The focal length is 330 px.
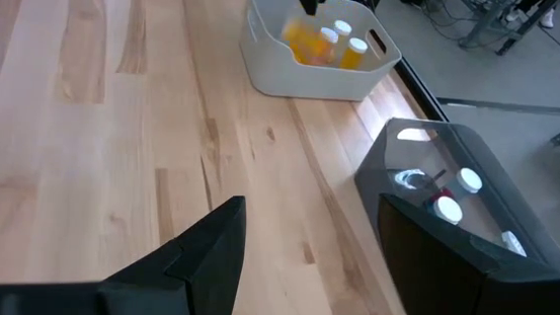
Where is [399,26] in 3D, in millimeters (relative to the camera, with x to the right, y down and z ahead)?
(1008, -1100, 2741)

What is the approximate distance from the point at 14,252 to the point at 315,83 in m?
0.33

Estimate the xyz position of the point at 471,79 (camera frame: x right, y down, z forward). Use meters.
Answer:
(1.531, -0.623, 2.584)

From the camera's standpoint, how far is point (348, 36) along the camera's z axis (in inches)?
19.94

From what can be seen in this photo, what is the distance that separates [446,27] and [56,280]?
3.51 m

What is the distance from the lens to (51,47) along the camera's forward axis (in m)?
0.35

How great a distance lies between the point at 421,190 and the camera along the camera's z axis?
0.40 meters

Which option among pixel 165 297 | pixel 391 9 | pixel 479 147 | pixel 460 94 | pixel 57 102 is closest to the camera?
pixel 165 297

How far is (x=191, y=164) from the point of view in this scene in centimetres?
31.9

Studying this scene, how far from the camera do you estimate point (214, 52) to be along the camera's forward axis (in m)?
0.43

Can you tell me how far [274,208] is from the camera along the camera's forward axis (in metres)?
0.32

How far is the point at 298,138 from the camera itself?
0.39 m

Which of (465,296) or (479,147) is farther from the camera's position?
(479,147)

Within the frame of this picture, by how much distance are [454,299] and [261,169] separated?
0.28 m

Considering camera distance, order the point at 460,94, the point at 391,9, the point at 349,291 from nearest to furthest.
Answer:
the point at 349,291 → the point at 460,94 → the point at 391,9

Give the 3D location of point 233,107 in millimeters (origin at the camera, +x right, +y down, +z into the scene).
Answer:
(-54, -57, 384)

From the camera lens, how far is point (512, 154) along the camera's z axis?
6.961 ft

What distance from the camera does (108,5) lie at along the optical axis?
0.42 meters

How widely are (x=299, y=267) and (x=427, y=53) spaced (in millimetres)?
2763

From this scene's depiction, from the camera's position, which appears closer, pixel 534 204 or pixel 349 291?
pixel 349 291

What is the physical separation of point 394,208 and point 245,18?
391mm

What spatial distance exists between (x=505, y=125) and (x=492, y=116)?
11.1cm
